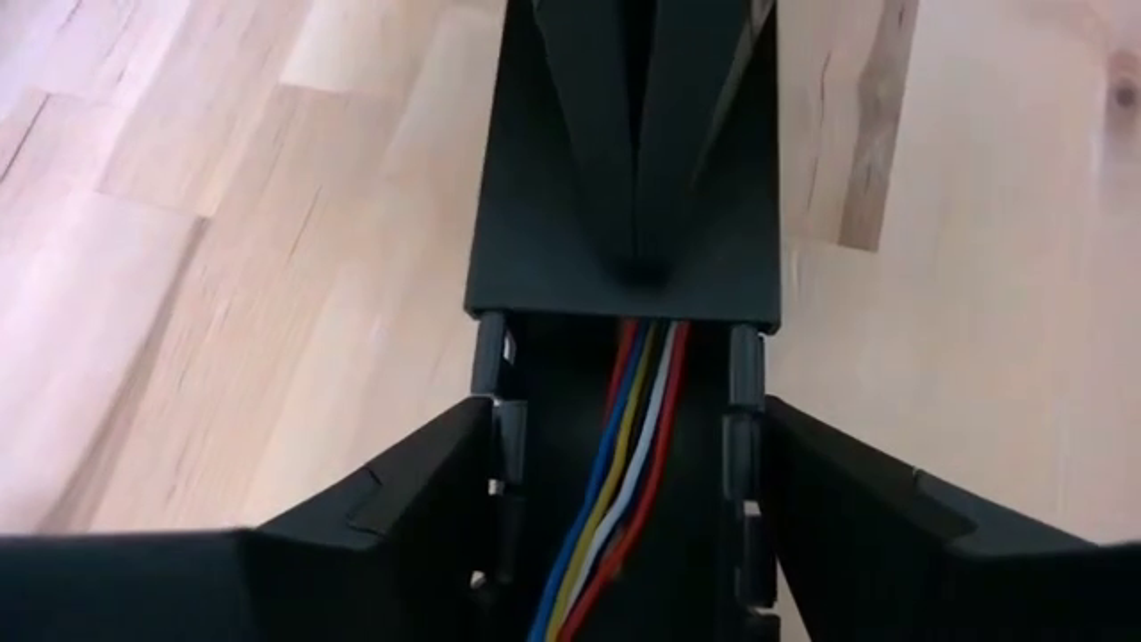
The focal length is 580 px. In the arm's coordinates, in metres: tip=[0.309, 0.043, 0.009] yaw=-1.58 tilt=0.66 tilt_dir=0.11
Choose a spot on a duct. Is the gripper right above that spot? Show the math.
Duct: pixel (549, 259)
Going straight down, the gripper lands at: (628, 427)
Error right in the image ≈ -0.012 m
Error up in the image ≈ 0.025 m
Image right, in the arm's axes = (cos(yaw), sin(yaw)) = (cos(-1.58), sin(-1.58)) = (-0.009, -1.000)
Image up, in the arm's axes = (-sin(yaw), cos(yaw)) = (1.000, -0.009)
Move = error right × image right + error up × image up = -0.012 × (-0.009, -1.000) + 0.025 × (1.000, -0.009) = (0.025, 0.012) m
Target = tip + move = (0.309, 0.043) + (0.025, 0.012) = (0.334, 0.055) m
Distance to move = √(0.025² + 0.012²) = 0.028 m
Lined up (within 0.02 m)? 0.028 ≥ 0.02, so no
